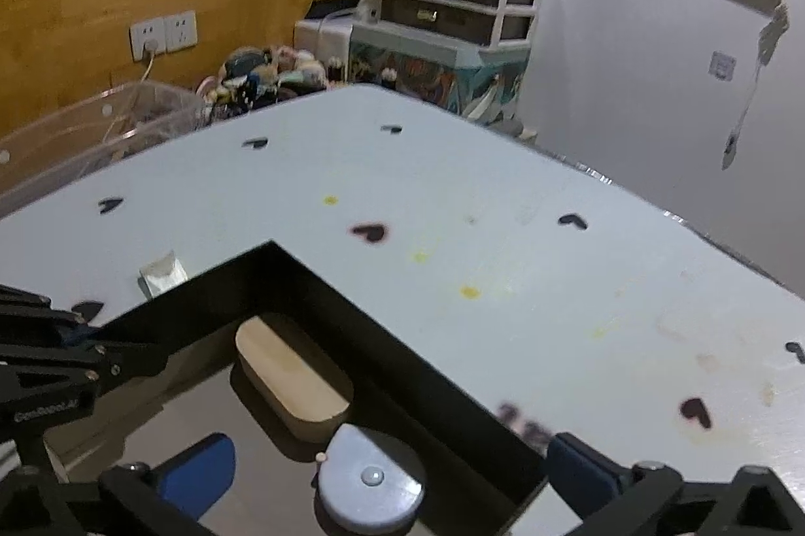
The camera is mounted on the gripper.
**Question:** Tell me how wide the oval wooden block @ [291, 372] is.
**Answer:** about 1.6 inches

**Question:** How far back from the lens is the oval wooden block @ [291, 372]?
**Answer:** about 10.2 inches

